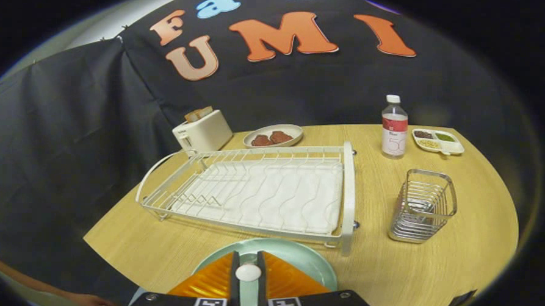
The toaster on the table has been owned for 6 years.
What colour is the cloth hanging behind the table, please? Kindly answer in one word. Black
Out of the pale green plate @ (311, 262) and the white spoon @ (248, 273), which is closer in? white spoon
Could you please tell me whether there is a laptop on the table? No, there is no laptop on the table.
Could you please tell me how long the toaster has been owned? The toaster has been owned for 6 years.
Check whether the distance from the camera to the spot at (285, 142) exceeds 710 millimetres. no
How far away from the viewer does the spot at (204, 284) sit (mm)? Just the number. 71
Could you please describe the lens effect visible in this image in a few words? Wide-angle fisheye distortion
